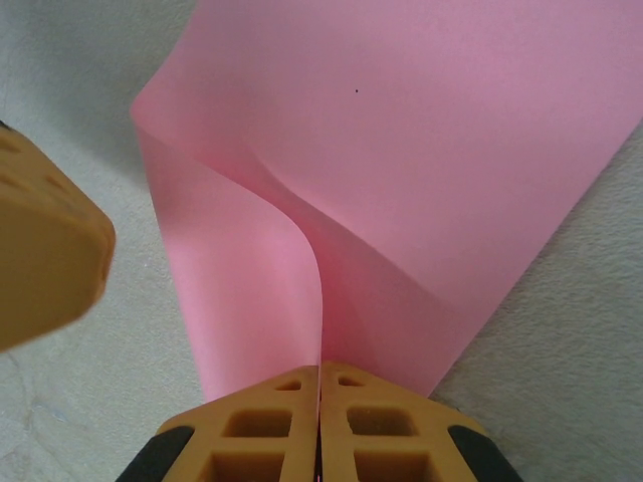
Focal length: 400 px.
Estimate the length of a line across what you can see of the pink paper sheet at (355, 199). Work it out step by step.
Real size: about 10.3 cm
Edges: (154, 199), (578, 199)
Size in the image = 578 - 154 = 424 px
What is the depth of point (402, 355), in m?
0.09
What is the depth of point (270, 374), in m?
0.10
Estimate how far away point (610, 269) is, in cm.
6.9
